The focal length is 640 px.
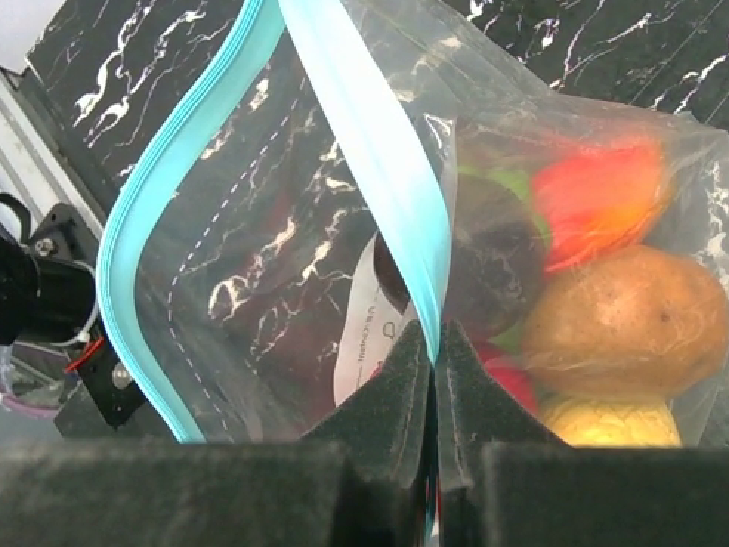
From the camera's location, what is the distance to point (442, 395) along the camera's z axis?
99 millimetres

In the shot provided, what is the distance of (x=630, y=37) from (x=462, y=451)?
34.2 centimetres

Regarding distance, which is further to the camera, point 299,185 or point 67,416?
point 67,416

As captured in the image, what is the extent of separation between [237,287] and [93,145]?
0.215 metres

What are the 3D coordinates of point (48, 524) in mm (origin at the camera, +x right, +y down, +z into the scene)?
(-16, 12, 34)

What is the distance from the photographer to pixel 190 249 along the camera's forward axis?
0.481 metres

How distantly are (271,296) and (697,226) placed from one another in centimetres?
27.1

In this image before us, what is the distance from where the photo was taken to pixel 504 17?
15.37 inches

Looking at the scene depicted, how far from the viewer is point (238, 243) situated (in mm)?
465

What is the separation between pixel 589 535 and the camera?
0.031 metres

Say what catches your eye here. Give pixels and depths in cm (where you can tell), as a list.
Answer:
- brown potato (627, 324)
- zipper (364, 147): 12.0 cm
- white label (368, 331)

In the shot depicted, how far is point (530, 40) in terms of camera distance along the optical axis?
0.378 metres

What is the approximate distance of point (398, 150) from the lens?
122mm

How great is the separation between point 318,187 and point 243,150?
74 mm

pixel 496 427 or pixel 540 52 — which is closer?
pixel 496 427

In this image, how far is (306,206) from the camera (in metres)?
0.444

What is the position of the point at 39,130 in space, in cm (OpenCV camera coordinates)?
(-29.6, -13.2, 62.0)
